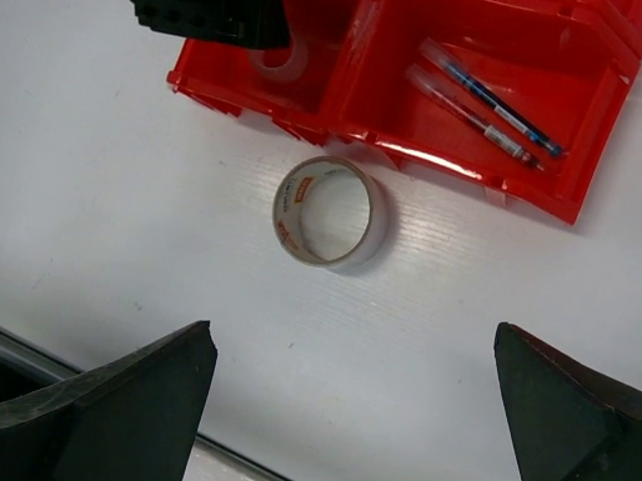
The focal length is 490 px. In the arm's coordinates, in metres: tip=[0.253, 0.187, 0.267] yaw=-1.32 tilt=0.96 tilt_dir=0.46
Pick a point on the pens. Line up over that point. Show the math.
Pens: pixel (492, 99)
Where the gripper would land: (458, 314)
Error right in the image ≈ 0.029 m
Error up in the image ≈ 0.165 m
Image right, in the arm's axes = (cos(yaw), sin(yaw)) = (cos(-1.32), sin(-1.32)) = (0.248, -0.969)
Image up, in the arm's axes = (-sin(yaw), cos(yaw)) = (0.969, 0.248)
Move = error right × image right + error up × image up = 0.029 × (0.248, -0.969) + 0.165 × (0.969, 0.248) = (0.167, 0.013) m
New position = tip + move = (0.253, 0.187) + (0.167, 0.013) = (0.420, 0.200) m
Length of the move = √(0.167² + 0.013²) = 0.168 m
Lined up already (within 0.02 m)? 0.168 ≥ 0.02, so no
